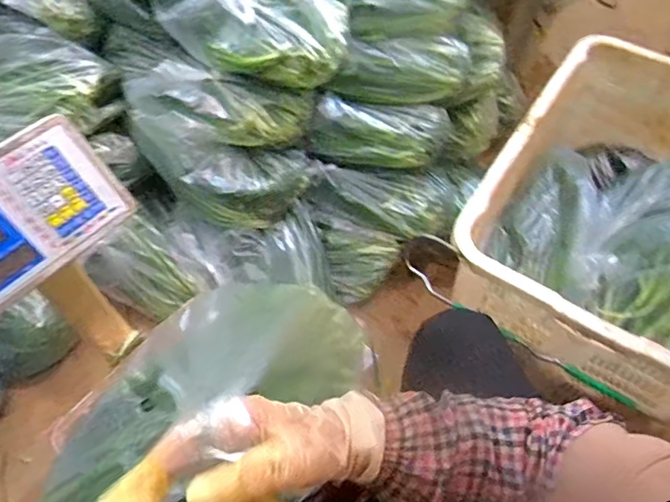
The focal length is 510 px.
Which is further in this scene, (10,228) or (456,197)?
(456,197)

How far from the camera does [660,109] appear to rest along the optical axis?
1056 mm

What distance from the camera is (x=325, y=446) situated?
0.321 metres

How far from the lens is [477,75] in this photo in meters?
1.044

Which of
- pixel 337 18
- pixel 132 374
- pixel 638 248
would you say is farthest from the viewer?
pixel 337 18

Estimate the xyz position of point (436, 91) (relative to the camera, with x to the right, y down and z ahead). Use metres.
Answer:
(0.206, -0.322, 1.015)

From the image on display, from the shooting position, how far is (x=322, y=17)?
908mm

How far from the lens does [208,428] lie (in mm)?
307

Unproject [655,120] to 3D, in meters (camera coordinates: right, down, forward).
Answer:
(0.717, -0.291, 1.102)

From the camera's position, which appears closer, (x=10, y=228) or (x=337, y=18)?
(x=10, y=228)

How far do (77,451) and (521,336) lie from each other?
2.187 ft

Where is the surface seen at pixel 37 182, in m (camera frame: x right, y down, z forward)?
(-0.346, -0.080, 0.610)

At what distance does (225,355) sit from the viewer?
20.09 inches

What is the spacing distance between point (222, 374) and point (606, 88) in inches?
38.50

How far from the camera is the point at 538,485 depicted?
36.1cm

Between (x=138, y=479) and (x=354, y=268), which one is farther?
(x=354, y=268)

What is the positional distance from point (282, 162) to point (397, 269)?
321mm

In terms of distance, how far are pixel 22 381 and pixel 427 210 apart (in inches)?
32.76

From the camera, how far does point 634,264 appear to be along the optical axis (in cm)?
84.3

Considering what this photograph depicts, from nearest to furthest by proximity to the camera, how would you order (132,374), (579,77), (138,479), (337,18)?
1. (138,479)
2. (132,374)
3. (337,18)
4. (579,77)

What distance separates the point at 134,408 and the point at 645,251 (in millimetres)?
798

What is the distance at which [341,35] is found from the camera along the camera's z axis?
93.0cm

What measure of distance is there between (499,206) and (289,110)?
0.445 metres
